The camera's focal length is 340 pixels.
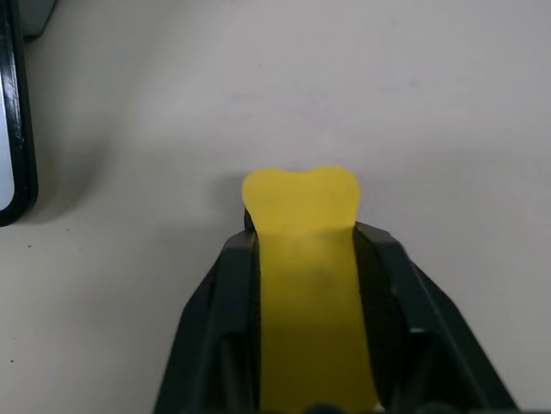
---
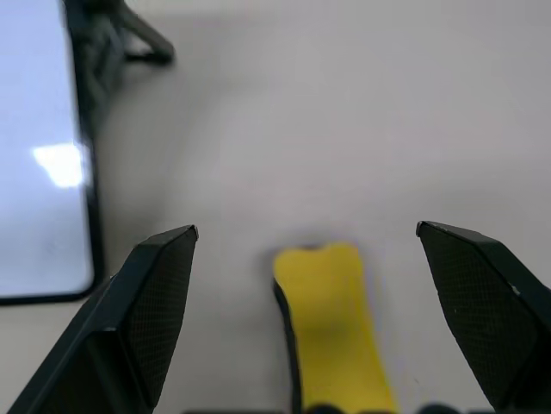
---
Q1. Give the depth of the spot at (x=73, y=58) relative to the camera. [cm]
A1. 14.6

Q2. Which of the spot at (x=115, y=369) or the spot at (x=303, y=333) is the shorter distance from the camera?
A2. spot at (x=115, y=369)

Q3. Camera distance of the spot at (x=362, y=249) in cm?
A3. 16.7

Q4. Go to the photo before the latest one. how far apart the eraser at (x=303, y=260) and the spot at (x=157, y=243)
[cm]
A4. 4.7

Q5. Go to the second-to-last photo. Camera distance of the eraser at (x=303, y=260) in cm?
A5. 9.0

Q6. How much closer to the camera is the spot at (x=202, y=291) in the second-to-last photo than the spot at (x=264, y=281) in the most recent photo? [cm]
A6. 9.3

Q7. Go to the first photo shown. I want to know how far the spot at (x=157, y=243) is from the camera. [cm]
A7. 10.5

